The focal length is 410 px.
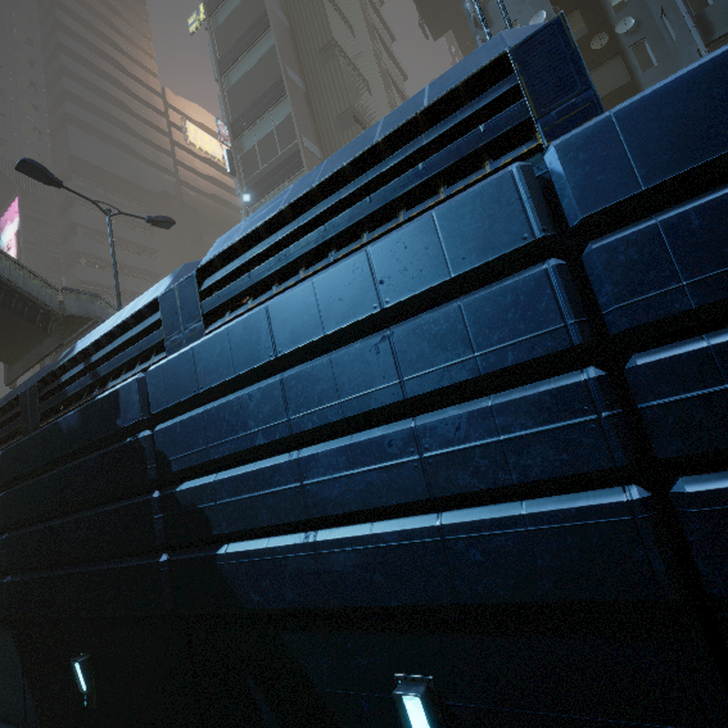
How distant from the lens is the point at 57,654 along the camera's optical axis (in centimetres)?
752

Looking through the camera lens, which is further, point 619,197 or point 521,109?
point 521,109

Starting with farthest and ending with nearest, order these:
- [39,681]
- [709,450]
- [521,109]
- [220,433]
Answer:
[39,681] → [220,433] → [521,109] → [709,450]

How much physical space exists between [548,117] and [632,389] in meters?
2.62

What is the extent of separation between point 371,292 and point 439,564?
2.70m

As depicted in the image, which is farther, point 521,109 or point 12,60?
point 12,60

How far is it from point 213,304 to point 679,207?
5.56 meters

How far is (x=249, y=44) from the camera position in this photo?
31.5m

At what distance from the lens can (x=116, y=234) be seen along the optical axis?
42.5 m

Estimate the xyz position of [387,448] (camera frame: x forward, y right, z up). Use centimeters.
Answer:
(404, 22, -84)

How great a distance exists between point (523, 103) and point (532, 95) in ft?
0.30

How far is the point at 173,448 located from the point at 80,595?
3.74 m

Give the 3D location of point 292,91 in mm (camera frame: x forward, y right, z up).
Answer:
(29198, -5052, 18783)

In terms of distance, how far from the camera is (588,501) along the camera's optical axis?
315 centimetres

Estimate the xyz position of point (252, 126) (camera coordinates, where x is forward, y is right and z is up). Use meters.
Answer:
(30.87, -8.31, 17.46)

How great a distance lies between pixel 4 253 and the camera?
14.8 meters

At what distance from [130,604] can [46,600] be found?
2949mm

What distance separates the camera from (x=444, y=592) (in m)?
3.62

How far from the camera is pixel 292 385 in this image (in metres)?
4.74

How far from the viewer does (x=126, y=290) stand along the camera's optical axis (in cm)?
4159

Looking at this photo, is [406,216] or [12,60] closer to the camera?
[406,216]

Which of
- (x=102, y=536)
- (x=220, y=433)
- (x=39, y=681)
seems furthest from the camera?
(x=39, y=681)

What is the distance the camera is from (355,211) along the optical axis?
5.04m
